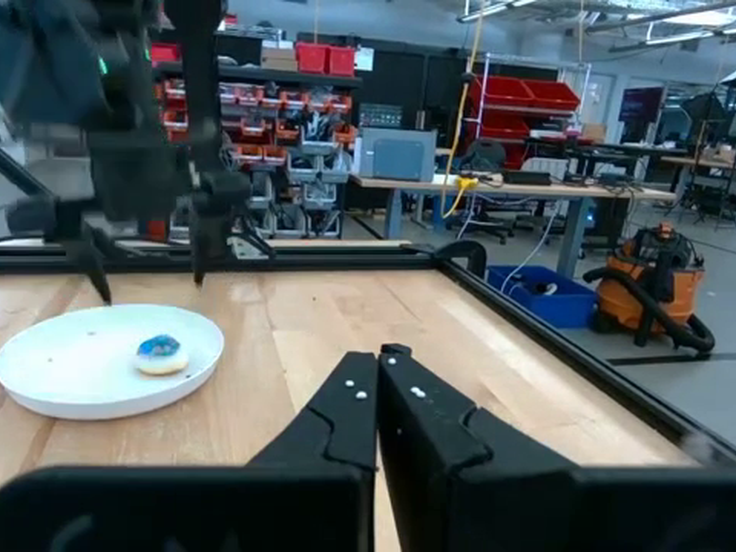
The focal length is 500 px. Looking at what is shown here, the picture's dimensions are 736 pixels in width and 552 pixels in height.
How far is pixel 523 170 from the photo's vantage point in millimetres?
2851

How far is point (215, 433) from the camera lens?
0.368 m

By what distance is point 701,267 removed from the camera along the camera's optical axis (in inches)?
96.77

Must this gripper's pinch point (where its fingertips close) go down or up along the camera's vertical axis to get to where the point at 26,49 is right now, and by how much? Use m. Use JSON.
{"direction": "up", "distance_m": 0.145}

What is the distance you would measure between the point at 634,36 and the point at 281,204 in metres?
4.197

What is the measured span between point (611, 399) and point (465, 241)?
0.410 m

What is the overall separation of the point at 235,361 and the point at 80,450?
165mm

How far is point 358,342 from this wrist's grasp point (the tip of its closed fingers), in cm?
43.0

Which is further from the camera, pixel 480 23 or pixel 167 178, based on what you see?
pixel 480 23

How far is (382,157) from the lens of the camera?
2.308m

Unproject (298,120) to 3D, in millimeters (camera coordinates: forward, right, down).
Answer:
(2436, -350, -770)

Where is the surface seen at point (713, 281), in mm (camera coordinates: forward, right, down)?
(3551, 2330, 36)

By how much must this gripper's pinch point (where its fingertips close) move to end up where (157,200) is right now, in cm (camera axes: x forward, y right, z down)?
(22.1, -14.7, -7.1)

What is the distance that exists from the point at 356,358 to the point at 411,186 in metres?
2.204

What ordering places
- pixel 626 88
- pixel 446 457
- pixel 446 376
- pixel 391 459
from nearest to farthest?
pixel 446 457 < pixel 391 459 < pixel 446 376 < pixel 626 88

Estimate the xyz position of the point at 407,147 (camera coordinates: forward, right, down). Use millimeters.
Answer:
(2309, 174, -589)

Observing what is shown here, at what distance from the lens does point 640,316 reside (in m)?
2.453

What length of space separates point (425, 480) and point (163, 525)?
0.044 meters

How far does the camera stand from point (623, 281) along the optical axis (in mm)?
2443

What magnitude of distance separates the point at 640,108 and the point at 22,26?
4840mm

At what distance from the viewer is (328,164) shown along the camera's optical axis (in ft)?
8.138

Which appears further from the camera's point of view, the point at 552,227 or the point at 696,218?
the point at 696,218

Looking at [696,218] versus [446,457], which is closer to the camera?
[446,457]

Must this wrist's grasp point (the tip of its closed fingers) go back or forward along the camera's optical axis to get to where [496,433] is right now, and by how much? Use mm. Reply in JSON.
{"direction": "back", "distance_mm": 41}

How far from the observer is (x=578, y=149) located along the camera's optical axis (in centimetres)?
331.0

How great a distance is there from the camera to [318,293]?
0.670m

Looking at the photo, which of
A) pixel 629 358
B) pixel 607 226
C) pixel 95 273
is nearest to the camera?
pixel 95 273
